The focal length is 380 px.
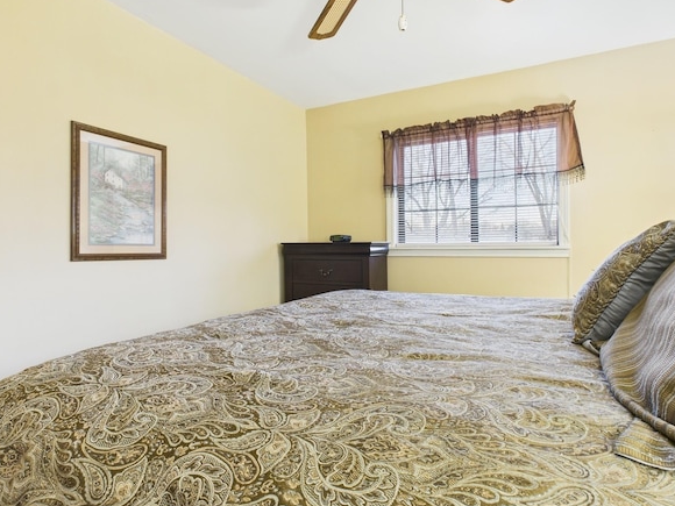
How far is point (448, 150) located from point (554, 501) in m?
3.39

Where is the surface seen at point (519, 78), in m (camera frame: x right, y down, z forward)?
(1.55, -1.48, 3.28)

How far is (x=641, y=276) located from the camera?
107cm

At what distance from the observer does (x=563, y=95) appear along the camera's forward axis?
314 cm

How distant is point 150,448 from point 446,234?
3.29m

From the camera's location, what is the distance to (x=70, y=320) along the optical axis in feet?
7.19

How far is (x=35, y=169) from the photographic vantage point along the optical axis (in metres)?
2.04

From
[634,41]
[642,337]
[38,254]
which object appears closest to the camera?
[642,337]

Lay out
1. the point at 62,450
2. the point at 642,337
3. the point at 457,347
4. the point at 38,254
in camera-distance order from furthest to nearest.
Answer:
the point at 38,254 > the point at 457,347 > the point at 642,337 > the point at 62,450

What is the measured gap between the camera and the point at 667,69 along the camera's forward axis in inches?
112

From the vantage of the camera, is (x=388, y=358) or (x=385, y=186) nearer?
(x=388, y=358)

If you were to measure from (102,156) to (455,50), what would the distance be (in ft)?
8.49

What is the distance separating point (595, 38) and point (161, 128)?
318 centimetres

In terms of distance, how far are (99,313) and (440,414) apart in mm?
2329

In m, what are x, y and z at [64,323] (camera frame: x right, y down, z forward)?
(-1.53, 0.40, 2.17)

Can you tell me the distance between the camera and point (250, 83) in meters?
3.51

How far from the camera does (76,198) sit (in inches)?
86.6

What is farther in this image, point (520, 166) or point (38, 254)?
point (520, 166)

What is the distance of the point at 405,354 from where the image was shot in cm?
109

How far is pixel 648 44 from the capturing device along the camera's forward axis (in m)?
2.88

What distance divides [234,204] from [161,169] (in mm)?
726

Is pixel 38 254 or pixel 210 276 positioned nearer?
pixel 38 254

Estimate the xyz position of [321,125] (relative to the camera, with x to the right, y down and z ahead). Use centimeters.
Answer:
(-16, -137, 416)
